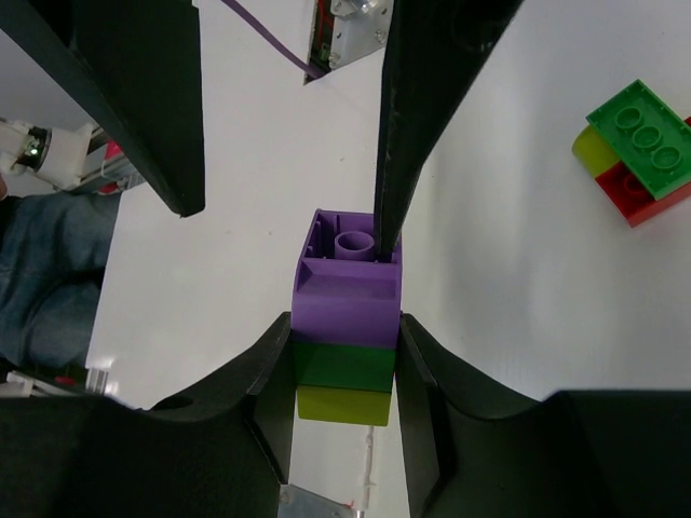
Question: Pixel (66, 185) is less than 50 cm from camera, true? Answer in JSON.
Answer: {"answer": false}

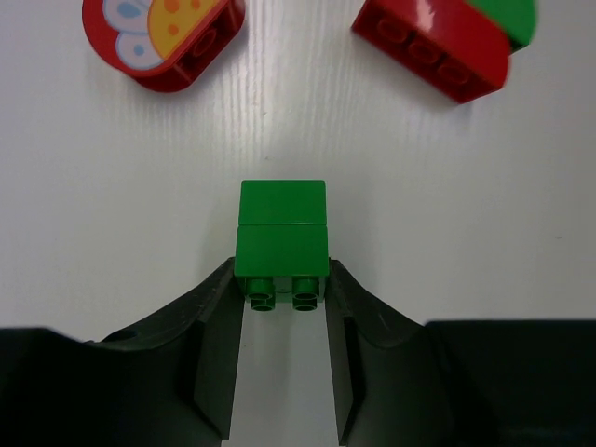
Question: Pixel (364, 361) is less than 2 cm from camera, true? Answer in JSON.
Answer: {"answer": false}

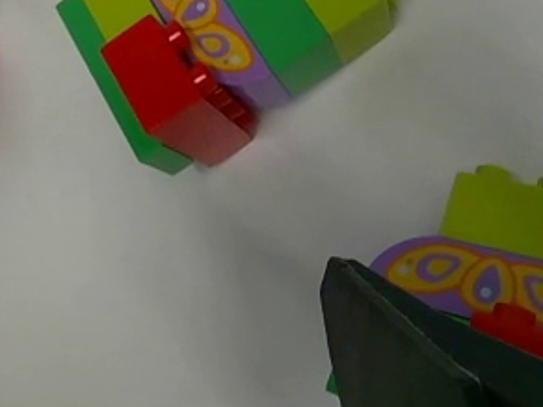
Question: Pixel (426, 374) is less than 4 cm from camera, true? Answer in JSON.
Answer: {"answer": false}

